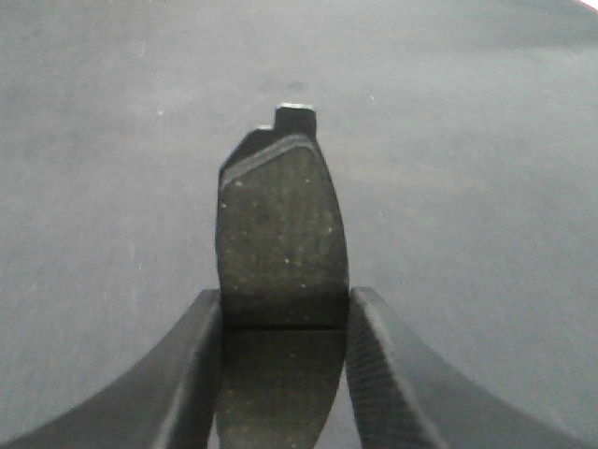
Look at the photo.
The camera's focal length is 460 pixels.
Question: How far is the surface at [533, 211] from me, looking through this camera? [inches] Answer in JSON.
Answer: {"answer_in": 18.5}

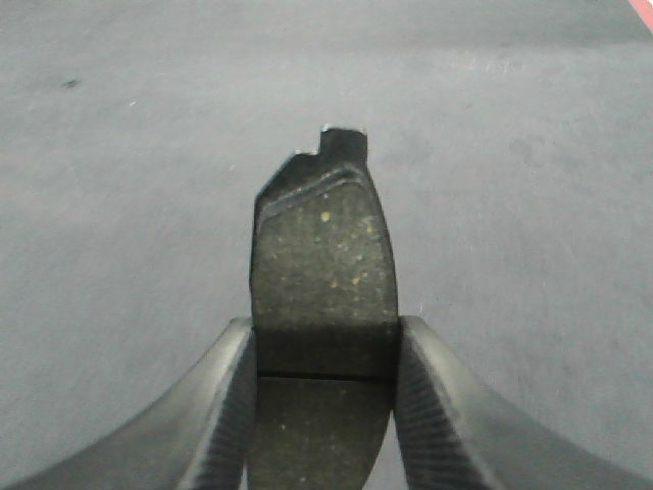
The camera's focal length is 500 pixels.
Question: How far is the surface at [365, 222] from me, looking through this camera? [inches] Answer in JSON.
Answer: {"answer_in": 4.7}

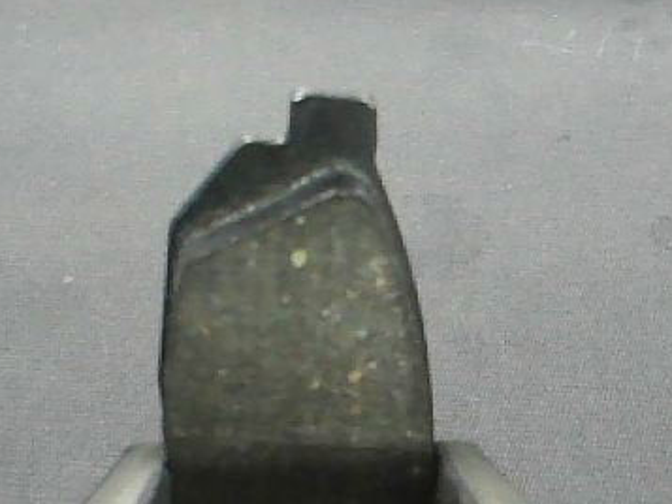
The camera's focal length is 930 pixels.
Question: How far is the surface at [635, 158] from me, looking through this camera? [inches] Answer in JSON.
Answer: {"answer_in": 18.5}

